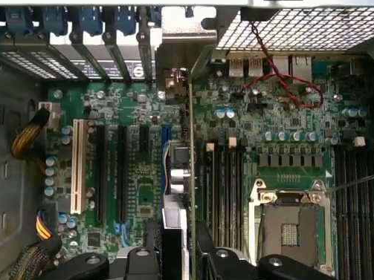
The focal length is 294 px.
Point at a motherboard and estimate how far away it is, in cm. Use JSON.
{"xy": [138, 105], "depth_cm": 28.4}
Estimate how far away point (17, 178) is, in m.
0.24
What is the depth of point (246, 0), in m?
0.13
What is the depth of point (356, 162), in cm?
27.3
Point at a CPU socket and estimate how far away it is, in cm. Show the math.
Location: (287, 224)
Opposite edges: (247, 226), (330, 227)
Span in the image = √((330 - 247)² + (227 - 226)²) = 83 px
Real span ≈ 7.8 cm
Depth = focal length · real span / span in the image = 294 · 7.8 / 83 = 27.6 cm
